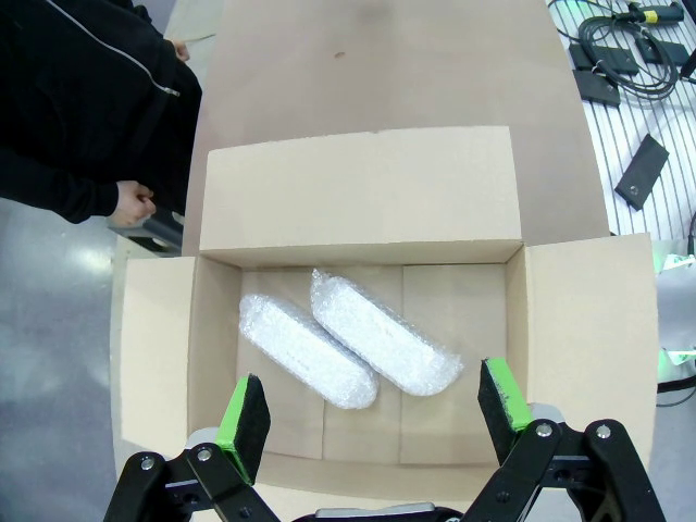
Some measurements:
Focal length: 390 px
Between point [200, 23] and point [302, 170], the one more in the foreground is point [302, 170].
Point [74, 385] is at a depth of one hundred sixty-four centimetres.
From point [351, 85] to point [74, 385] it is two hundred one centimetres.
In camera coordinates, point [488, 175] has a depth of thirty-seven centimetres.
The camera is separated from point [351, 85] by fifty-four centimetres.
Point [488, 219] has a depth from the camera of thirty-six centimetres.
